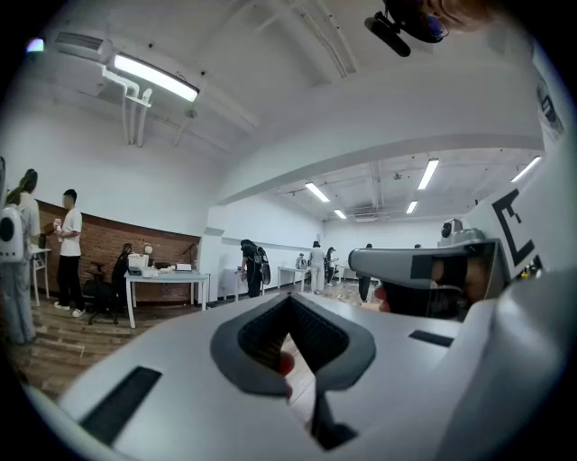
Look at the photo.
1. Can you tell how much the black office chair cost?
No, I can't tell its price.
2. Roughly how far is the white table seen at <167, 279> from the point at <342, 294> in the actual scene? (Unit: meters) Leave out the unit.
4.40
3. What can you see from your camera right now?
I see a wide, fisheye view past my dark gripper jaws into a large white room with ceiling lights, white tables and several people standing around.
4. Could you tell me how far apart the point at <315, 216> and the point at <381, 234> really are? (Unit: meters) Leave out the unit.
3.14
5. Which is farther away in this picture, the point at <340, 300> or the point at <320, 123>?
point at <340, 300>
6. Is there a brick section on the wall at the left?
Yes, there is.
